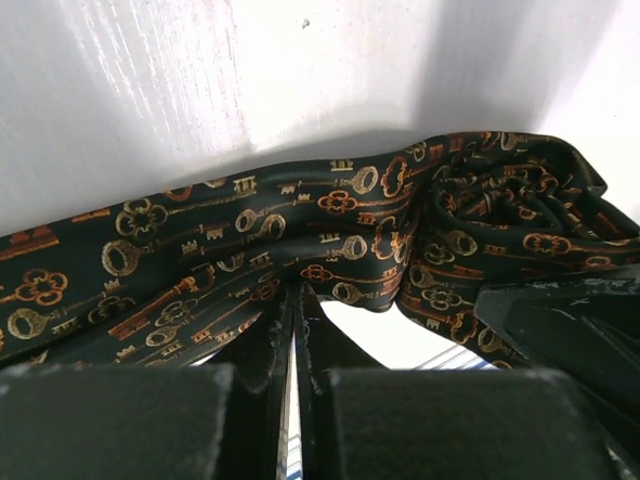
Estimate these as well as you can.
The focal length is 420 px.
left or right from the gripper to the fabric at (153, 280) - left
